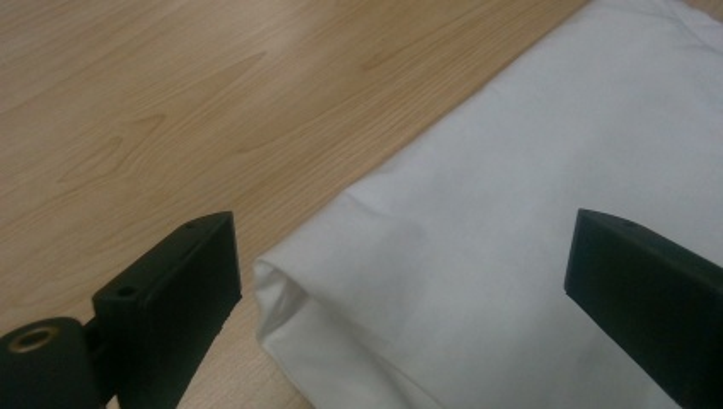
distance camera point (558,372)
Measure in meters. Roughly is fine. 0.15 m
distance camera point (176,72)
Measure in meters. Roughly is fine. 0.22 m
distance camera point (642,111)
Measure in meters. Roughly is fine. 0.21 m
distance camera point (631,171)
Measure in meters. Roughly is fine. 0.20 m
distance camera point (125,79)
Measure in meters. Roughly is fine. 0.22 m
